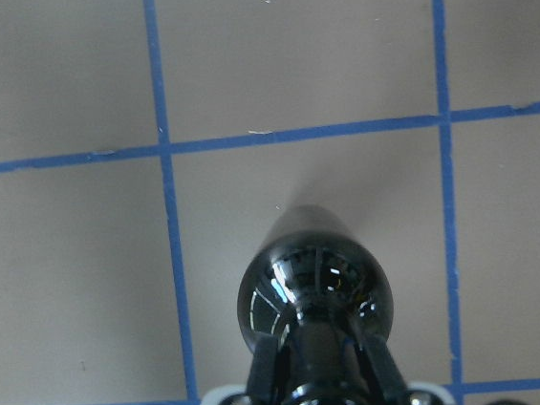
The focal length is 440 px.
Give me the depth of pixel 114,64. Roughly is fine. About 39 centimetres.
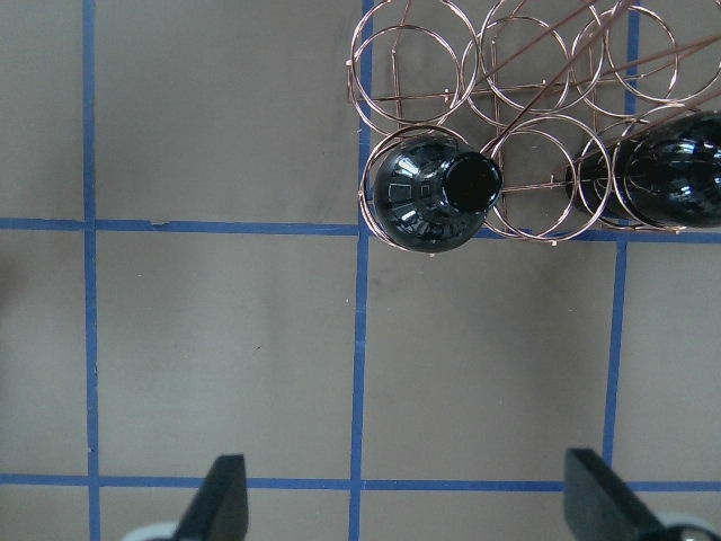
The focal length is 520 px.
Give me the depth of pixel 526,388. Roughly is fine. About 48 centimetres.
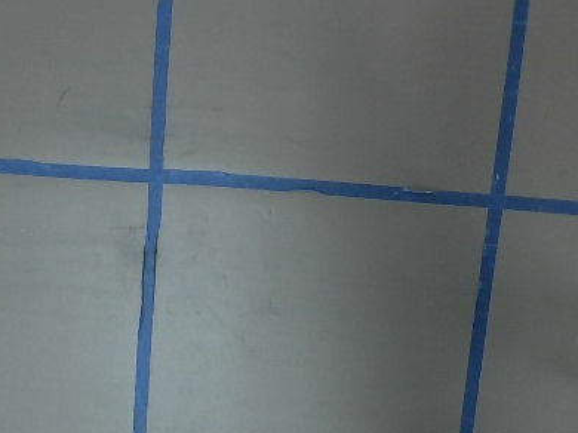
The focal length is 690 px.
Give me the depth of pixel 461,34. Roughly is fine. About 48 centimetres.
